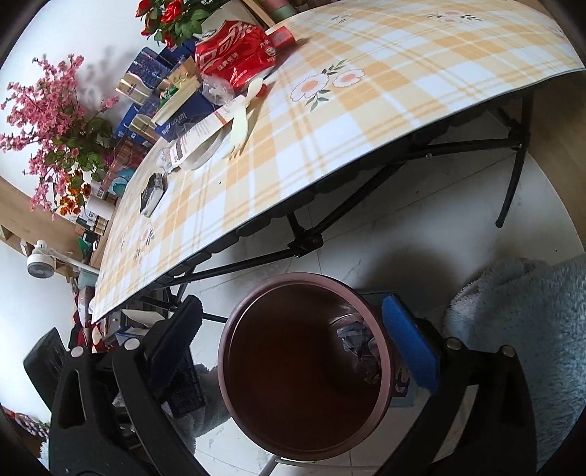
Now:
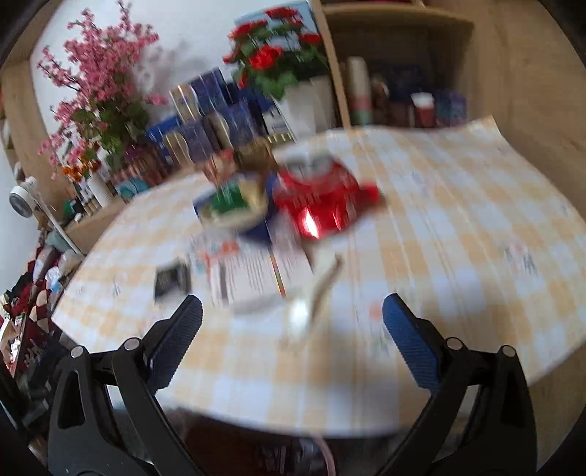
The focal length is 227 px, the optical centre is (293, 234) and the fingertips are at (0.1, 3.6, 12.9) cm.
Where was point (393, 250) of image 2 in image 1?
[317, 55]
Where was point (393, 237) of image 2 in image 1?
[315, 49]
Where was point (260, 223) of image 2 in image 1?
[193, 93]
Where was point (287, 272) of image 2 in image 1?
[225, 109]
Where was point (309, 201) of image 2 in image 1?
[229, 60]
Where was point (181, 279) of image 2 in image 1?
[157, 182]
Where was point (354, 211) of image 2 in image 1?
[274, 51]
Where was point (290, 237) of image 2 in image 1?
[221, 88]
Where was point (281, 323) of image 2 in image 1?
[228, 144]
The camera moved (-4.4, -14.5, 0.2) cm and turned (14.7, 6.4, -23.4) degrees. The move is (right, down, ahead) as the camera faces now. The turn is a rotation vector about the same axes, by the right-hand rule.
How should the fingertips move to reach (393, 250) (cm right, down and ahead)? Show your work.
Same point in image 1: (317, 55)
Lens distortion: too large to triangulate
Depth by eye ~ 24.0 cm
Right of the camera ~ 11.4 cm
Down from the camera ~ 1.8 cm
Offset = (right, down, depth) - fingertips = (11.4, 1.8, 24.0) - (0.1, 3.6, 12.9) = (11.3, -1.8, 11.1) cm
Would closing now pinch that exact spot? no
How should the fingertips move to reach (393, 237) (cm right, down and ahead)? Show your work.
Same point in image 1: (315, 49)
Lens distortion: too large to triangulate
Depth by eye ~ 25.5 cm
Right of the camera ~ 12.0 cm
Down from the camera ~ 0.3 cm
Offset = (right, down, depth) - fingertips = (12.0, 0.3, 25.5) - (0.1, 3.6, 12.9) = (11.9, -3.3, 12.6) cm
Would closing now pinch that exact spot? no
